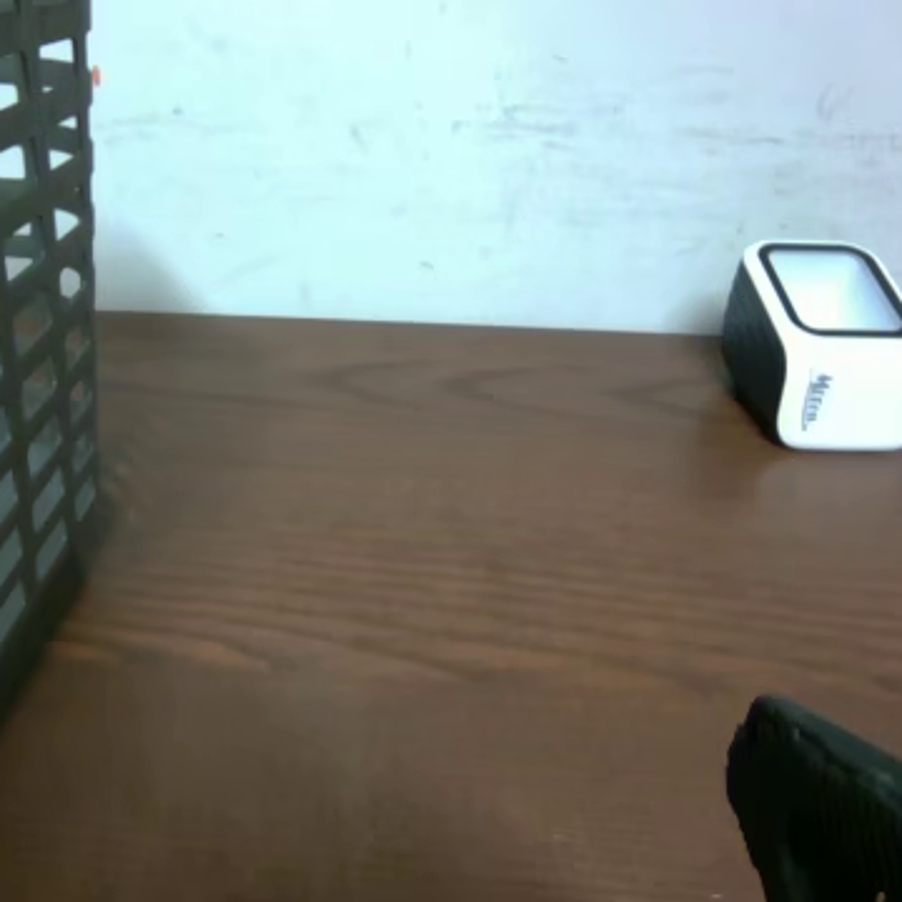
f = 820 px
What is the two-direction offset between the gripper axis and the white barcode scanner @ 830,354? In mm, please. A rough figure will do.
Go 265 millimeters right and 72 millimeters down.
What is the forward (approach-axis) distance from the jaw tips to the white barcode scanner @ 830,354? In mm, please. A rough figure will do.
Estimated 346 millimeters.
